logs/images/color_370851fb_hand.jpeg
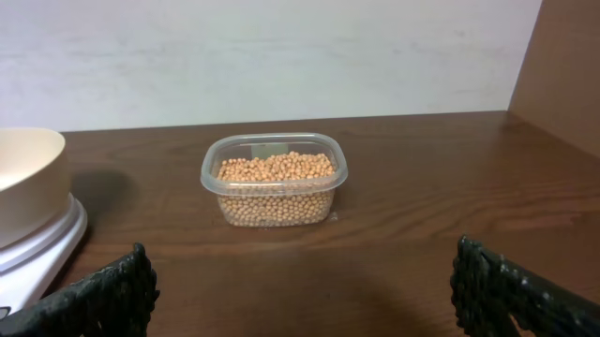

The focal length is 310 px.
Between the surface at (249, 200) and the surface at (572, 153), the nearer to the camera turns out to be the surface at (249, 200).
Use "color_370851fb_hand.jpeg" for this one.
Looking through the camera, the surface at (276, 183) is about 30.2 cm away.
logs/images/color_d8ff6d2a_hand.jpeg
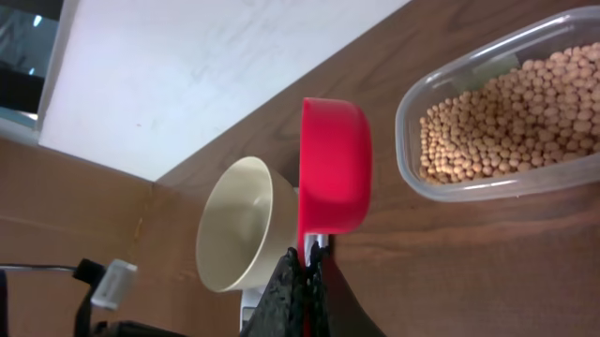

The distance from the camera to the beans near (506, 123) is 22.5 cm.
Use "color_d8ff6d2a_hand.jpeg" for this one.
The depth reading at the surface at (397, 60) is 40.4 cm.
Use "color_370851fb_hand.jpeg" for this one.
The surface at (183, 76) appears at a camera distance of 55.1 cm.
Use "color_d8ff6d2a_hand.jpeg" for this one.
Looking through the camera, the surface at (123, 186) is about 102.7 cm away.
